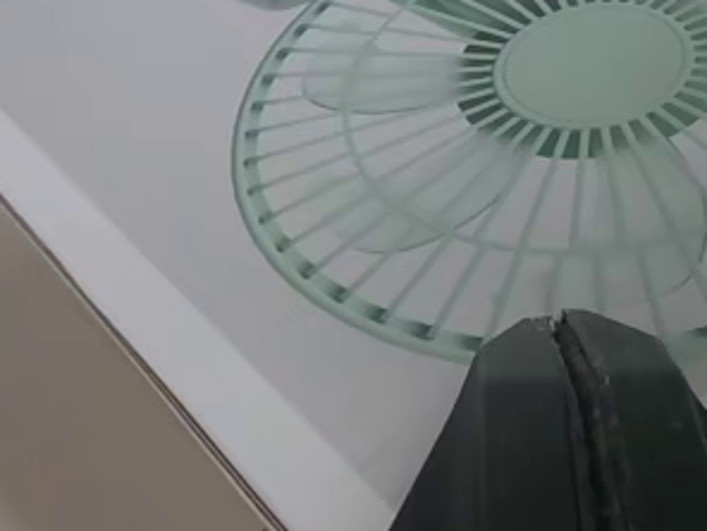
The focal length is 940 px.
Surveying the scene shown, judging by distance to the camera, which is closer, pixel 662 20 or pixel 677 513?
pixel 677 513

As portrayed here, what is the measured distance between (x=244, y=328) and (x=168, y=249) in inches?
0.90

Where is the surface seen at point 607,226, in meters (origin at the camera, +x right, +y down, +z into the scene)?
(0.033, -0.005, 0.119)

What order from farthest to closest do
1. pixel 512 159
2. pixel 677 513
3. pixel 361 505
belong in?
pixel 512 159
pixel 361 505
pixel 677 513

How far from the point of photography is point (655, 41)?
140 mm

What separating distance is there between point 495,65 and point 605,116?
23 millimetres

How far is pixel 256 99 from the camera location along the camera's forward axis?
0.161m

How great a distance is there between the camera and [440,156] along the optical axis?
13.7 centimetres

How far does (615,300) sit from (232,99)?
3.14 inches

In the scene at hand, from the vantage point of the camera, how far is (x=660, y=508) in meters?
0.064

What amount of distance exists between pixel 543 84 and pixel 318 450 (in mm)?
66

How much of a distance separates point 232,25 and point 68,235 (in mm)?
52

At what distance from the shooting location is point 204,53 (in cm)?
17.5

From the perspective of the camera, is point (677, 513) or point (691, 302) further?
point (691, 302)

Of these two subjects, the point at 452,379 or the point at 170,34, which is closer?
the point at 452,379

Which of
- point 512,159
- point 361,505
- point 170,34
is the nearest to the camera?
point 361,505

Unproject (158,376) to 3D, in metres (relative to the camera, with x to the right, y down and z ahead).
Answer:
(-0.025, 0.015, 0.129)

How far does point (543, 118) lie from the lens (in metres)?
0.137

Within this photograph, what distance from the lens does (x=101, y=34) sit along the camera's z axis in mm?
192

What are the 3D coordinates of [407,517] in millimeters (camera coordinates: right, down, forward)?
(4, 18, 69)

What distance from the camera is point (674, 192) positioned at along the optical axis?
0.119 m

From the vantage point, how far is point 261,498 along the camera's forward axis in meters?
0.110
